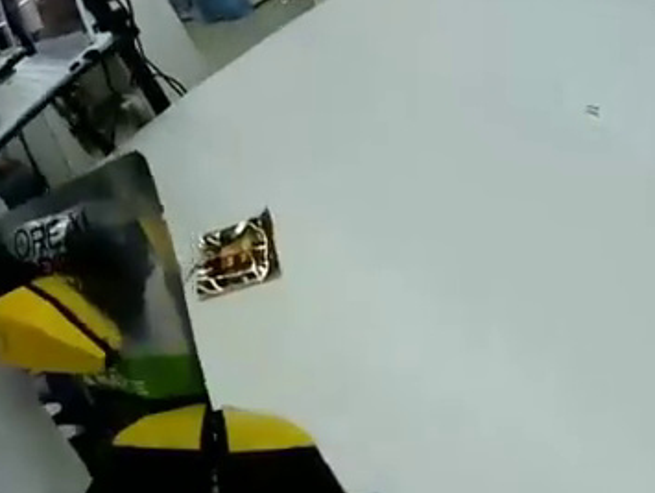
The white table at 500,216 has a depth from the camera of 0.250 m.
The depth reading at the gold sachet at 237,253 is 0.281 m.
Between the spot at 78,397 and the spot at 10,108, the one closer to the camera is the spot at 78,397.
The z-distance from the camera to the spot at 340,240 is 0.268 m.
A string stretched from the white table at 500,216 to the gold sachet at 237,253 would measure 0.192 m.
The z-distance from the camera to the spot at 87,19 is 0.340 m.
